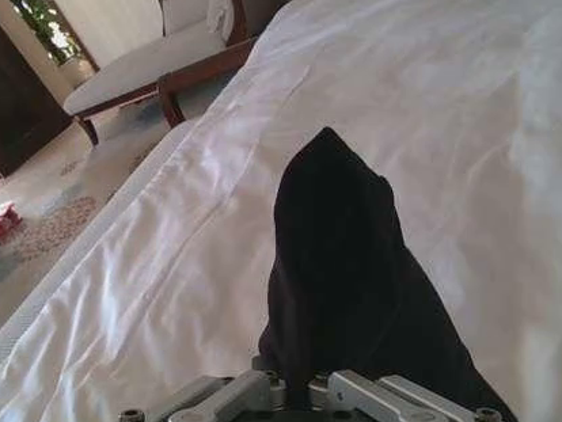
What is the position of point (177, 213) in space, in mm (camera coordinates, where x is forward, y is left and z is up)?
(810, 159, -5)

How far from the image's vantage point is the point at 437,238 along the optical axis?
0.498 metres

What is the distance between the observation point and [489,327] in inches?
16.03

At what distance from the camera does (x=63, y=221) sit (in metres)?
3.029

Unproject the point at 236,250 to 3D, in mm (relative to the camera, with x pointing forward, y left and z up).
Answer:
(629, 53, -47)

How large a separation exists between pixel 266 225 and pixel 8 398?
373 mm

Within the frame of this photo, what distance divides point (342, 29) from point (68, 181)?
2.981 meters

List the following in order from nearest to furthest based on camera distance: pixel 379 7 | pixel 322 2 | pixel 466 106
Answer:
pixel 466 106, pixel 379 7, pixel 322 2

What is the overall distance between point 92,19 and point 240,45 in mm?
3012

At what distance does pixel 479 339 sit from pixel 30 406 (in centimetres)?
48.1

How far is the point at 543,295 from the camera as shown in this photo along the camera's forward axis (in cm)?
40.8

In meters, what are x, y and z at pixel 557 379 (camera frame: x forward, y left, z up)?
(0.350, -0.183, -0.112)

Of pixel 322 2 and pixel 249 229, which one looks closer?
pixel 249 229

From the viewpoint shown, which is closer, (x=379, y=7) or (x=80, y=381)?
(x=80, y=381)

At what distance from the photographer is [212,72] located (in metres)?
1.728

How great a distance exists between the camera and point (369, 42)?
0.968m

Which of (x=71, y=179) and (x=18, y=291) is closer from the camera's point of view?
(x=18, y=291)

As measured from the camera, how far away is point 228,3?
9.627 feet

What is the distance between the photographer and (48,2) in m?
4.243

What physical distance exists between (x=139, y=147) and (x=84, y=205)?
59.2 cm

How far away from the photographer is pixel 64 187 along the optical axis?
3518 mm

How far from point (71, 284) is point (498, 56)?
681mm

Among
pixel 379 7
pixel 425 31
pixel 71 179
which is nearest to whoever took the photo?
pixel 425 31
